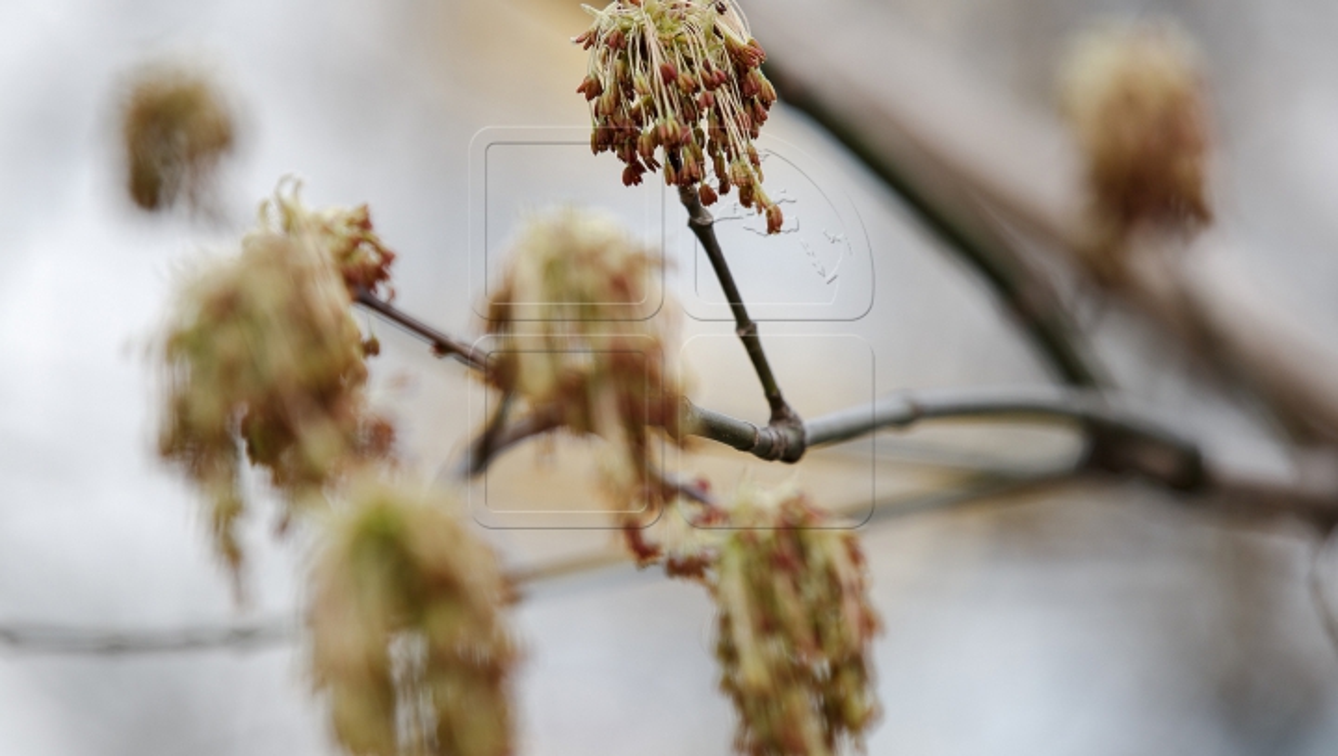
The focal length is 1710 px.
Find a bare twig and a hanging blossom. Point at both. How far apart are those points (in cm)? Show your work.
Bare twig: pixel (747, 335), depth ≈ 17.6 cm
Hanging blossom: pixel (270, 370), depth ≈ 16.5 cm
Difference in the image plane ≈ 4.7 cm
Depth difference = 17.6 - 16.5 = 1.1 cm
Straight-line distance = √(difference in the image plane² + depth difference²) = √(4.7² + 1.1²) = 4.8 cm
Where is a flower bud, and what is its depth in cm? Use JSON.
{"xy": [1140, 125], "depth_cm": 29.3}
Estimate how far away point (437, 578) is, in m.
0.169
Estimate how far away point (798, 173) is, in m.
0.179
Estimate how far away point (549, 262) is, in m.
0.171
